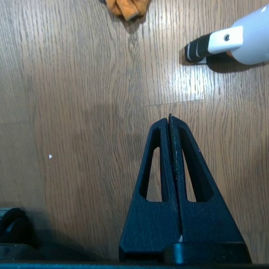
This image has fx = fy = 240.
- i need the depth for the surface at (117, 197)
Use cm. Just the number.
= 54.1
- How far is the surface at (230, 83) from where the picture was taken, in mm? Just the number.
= 493
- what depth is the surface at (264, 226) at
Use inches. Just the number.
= 21.2
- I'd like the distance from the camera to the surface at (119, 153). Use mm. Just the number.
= 526
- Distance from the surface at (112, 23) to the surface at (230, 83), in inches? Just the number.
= 10.8
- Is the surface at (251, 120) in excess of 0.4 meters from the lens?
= Yes
